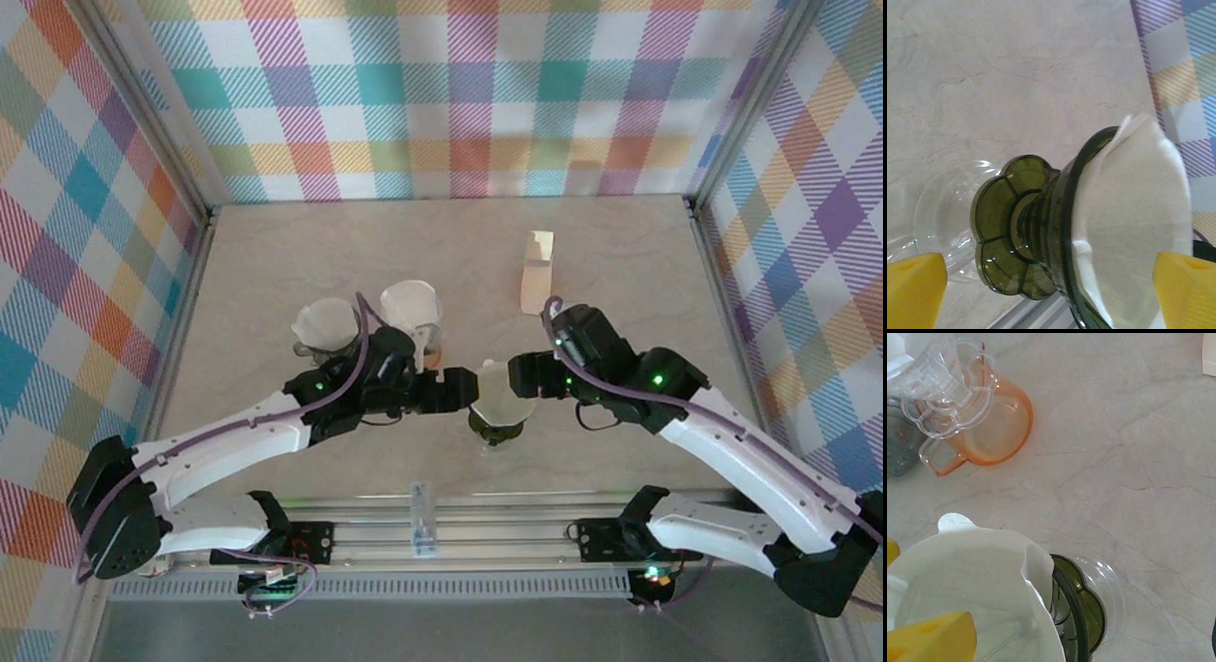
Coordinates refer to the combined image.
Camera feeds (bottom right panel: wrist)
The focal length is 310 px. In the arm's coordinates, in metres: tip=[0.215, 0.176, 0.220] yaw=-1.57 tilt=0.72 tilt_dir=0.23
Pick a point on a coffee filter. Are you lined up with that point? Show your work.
Coffee filter: at (969, 589)
Where the gripper would land if it went straight down: (1136, 599)
Error right in the picture ~ -0.072 m
Error up in the picture ~ 0.010 m
Picture right, in the arm's axes = (cos(yaw), sin(yaw)) = (cos(-1.57), sin(-1.57)) = (0.001, -1.000)
Picture up, in the arm's axes = (-sin(yaw), cos(yaw)) = (1.000, 0.001)
Move = error right * picture right + error up * picture up = -0.072 * (0.001, -1.000) + 0.010 * (1.000, 0.001) = (0.010, 0.072) m
New position = tip + move = (0.215, 0.176) + (0.010, 0.072) = (0.225, 0.248) m
Length of the move = sqrt(0.010**2 + 0.072**2) = 0.073 m
Lined up (within 0.02 m)? 0.073 >= 0.02, so no
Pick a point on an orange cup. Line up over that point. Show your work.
Orange cup: at (996, 426)
Where the gripper would land if it went straight down: (1136, 599)
Error right in the picture ~ -0.159 m
Error up in the picture ~ 0.199 m
Picture right, in the arm's axes = (cos(yaw), sin(yaw)) = (cos(-1.57), sin(-1.57)) = (0.001, -1.000)
Picture up, in the arm's axes = (-sin(yaw), cos(yaw)) = (1.000, 0.001)
Move = error right * picture right + error up * picture up = -0.159 * (0.001, -1.000) + 0.199 * (1.000, 0.001) = (0.199, 0.159) m
New position = tip + move = (0.215, 0.176) + (0.199, 0.159) = (0.414, 0.335) m
Length of the move = sqrt(0.199**2 + 0.159**2) = 0.255 m
Lined up before the move (within 0.02 m)? 0.255 >= 0.02, so no
